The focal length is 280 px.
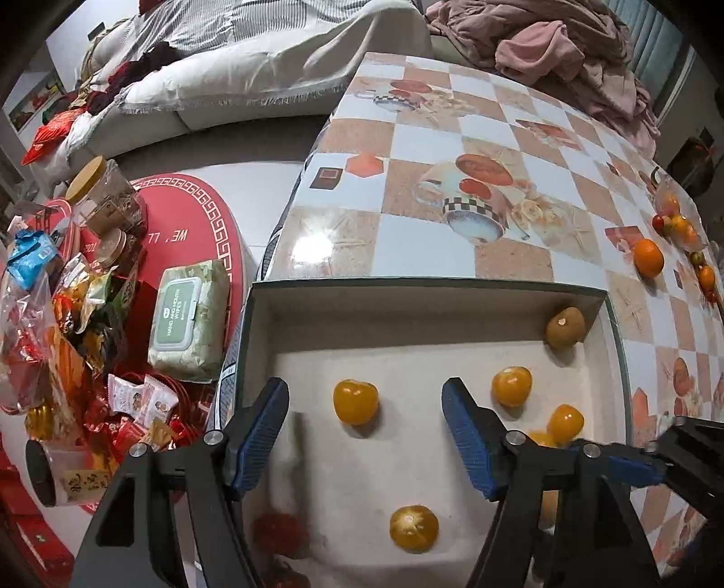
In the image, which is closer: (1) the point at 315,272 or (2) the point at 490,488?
(2) the point at 490,488

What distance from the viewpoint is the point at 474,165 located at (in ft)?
0.673

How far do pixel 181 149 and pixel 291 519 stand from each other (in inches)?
62.43

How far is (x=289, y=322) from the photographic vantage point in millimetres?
147

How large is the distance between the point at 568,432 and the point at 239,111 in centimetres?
123.1

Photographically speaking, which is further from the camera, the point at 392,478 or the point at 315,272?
the point at 315,272

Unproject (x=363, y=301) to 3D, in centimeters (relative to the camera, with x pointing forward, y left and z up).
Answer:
(13.6, 0.1, 0.4)

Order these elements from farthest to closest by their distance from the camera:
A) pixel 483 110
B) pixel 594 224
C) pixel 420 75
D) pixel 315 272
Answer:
pixel 420 75
pixel 483 110
pixel 594 224
pixel 315 272

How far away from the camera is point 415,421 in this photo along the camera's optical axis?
0.427ft

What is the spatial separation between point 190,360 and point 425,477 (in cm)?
27.9

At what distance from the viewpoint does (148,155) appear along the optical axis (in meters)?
1.032

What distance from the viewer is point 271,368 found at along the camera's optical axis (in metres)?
0.139

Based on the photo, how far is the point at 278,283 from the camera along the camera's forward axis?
122mm

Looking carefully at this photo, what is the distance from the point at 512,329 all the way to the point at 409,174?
5.37 inches

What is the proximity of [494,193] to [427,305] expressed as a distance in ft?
0.417

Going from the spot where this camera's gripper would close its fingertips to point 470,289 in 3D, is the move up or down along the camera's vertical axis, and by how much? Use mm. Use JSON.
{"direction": "up", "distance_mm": 44}

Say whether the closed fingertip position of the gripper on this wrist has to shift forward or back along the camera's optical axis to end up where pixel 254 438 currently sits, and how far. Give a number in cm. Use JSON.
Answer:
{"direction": "back", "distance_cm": 5.3}

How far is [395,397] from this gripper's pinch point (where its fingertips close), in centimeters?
1.9

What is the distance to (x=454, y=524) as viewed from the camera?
0.107 m

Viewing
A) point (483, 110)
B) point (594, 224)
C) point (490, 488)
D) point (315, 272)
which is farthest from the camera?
point (483, 110)

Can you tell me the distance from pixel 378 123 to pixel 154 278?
0.424 metres

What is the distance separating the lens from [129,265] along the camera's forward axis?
0.355 metres

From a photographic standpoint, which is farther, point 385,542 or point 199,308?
point 199,308

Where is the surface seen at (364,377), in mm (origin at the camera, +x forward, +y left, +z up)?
(139, 0, -35)

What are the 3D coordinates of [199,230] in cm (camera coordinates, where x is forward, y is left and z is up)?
(41.4, 29.0, 13.8)

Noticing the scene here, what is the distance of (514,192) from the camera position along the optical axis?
0.195 m

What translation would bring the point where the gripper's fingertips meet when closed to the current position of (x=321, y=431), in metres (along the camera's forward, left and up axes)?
(-0.003, 0.021, -0.026)
